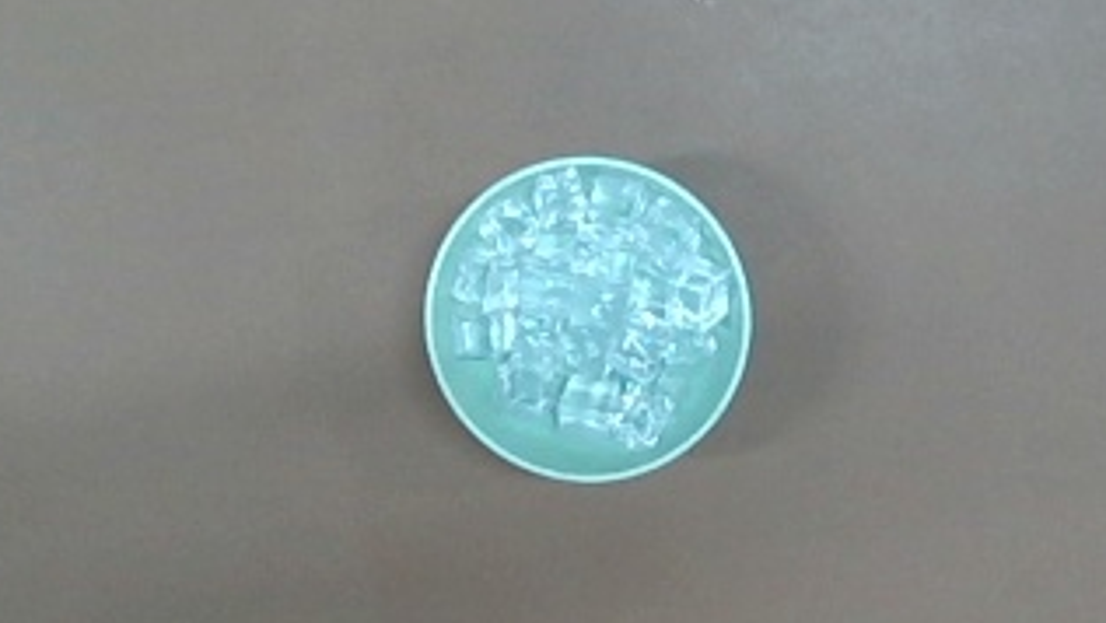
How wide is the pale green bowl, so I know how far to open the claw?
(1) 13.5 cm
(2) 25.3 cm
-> (1) 13.5 cm
